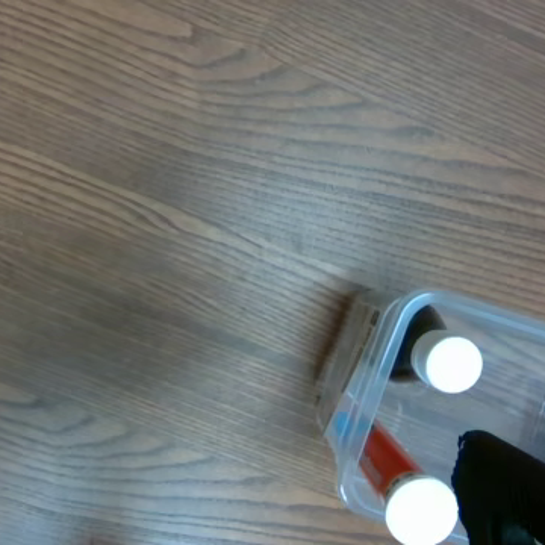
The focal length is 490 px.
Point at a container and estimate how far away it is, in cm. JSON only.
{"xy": [524, 400], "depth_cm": 37.7}
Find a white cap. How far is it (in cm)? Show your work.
Position in the image: (447, 356)
Endpoints: (414, 349), (480, 375)
Apparent span = sqrt((480 - 414)**2 + (375 - 349)**2) = 71 px
Actual span ~ 3.5 cm
Depth = focal length * actual span / apparent span = 490 * 3.5 / 71 = 24.2 cm
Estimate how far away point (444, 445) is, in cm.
37.5
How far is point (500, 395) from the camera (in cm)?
37.5
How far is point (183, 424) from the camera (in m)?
0.361
